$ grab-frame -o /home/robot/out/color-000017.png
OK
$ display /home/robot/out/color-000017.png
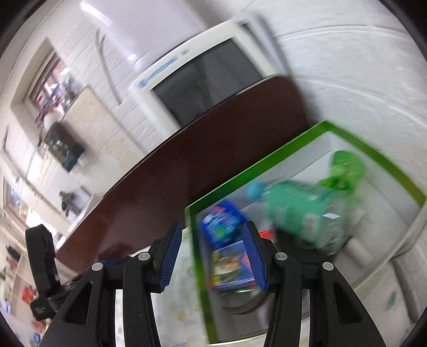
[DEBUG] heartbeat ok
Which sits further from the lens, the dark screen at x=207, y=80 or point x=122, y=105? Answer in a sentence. It's point x=122, y=105.
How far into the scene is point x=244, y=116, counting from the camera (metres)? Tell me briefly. 0.199 m, roughly.
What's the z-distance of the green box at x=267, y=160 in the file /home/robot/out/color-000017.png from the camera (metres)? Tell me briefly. Somewhere near 0.229 m.
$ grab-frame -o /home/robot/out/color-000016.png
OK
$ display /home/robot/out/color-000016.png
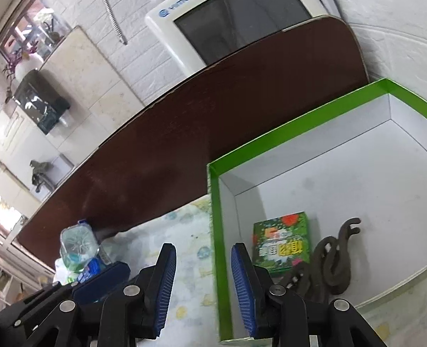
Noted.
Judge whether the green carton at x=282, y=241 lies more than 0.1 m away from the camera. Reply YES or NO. YES
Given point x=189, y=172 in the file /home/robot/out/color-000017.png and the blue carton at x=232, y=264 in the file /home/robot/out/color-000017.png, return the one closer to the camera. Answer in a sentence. The blue carton at x=232, y=264 in the file /home/robot/out/color-000017.png is nearer.
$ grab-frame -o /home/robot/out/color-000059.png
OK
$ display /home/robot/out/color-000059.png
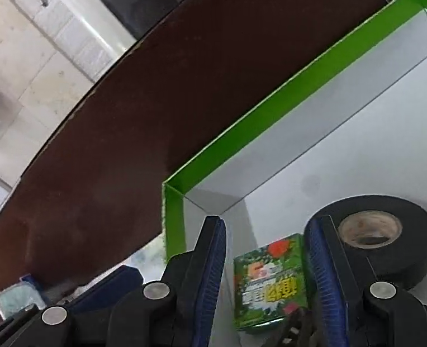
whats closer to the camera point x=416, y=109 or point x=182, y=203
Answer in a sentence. Point x=416, y=109 is nearer the lens.
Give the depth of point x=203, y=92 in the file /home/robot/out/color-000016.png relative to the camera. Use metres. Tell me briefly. 0.225 m from the camera.
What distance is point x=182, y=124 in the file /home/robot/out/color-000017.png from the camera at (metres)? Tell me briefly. About 0.233 m from the camera.
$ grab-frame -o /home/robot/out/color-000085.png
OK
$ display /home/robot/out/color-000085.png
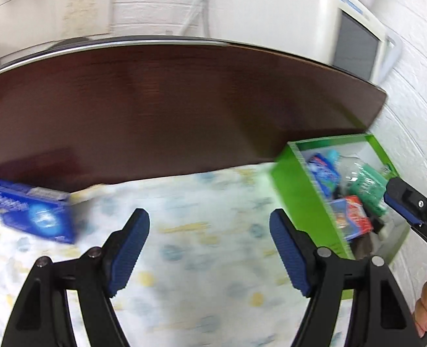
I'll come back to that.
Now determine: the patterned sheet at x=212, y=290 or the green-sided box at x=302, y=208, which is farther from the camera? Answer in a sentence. The green-sided box is the farther one.
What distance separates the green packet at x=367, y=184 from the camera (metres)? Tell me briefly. Roughly 0.229 m.
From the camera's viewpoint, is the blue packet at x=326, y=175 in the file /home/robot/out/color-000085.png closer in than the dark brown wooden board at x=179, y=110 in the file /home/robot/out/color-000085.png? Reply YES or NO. NO
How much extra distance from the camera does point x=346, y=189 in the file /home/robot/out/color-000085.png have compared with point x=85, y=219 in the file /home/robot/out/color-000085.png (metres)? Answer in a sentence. That's about 0.068 m.
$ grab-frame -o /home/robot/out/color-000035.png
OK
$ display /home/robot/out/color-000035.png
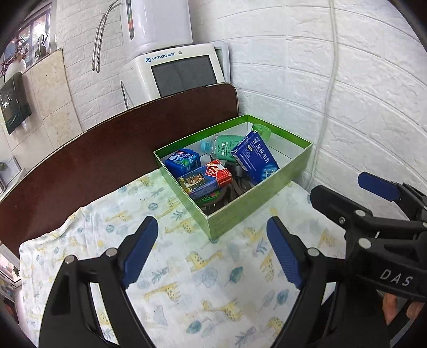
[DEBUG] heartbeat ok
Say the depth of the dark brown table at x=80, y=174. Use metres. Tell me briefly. Looks like 0.238 m.
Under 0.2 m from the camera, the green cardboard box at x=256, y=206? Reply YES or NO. NO
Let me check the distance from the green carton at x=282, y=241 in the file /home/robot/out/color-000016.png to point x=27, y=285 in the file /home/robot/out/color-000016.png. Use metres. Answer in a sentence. My estimate is 2.514 m.
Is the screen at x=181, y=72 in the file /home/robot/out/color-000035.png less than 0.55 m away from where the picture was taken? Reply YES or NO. YES
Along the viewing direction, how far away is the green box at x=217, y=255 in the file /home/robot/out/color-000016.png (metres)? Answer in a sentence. The camera is 0.170 m from the green box at x=217, y=255 in the file /home/robot/out/color-000016.png.
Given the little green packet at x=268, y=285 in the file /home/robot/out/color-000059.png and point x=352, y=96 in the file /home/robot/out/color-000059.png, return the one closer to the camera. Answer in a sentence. The nearer one is the little green packet at x=268, y=285 in the file /home/robot/out/color-000059.png.
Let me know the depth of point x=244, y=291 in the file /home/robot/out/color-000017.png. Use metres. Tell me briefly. Maybe 0.166 m.
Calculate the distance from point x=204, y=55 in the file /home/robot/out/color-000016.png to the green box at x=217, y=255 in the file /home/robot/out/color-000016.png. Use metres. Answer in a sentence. My estimate is 0.224 m.
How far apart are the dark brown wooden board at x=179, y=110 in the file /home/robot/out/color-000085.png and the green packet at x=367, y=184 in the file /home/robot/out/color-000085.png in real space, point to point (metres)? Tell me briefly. Close to 0.271 m.
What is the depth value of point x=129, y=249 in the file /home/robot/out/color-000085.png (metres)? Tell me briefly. Looks like 0.084 m.
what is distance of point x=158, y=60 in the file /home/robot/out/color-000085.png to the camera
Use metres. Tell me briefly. Maybe 0.118 m.
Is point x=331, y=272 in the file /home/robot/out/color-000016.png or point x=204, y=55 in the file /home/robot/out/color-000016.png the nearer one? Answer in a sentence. Point x=331, y=272 in the file /home/robot/out/color-000016.png is the nearer one.
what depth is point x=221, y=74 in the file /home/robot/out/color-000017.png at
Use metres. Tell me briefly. Roughly 0.207 m from the viewpoint.
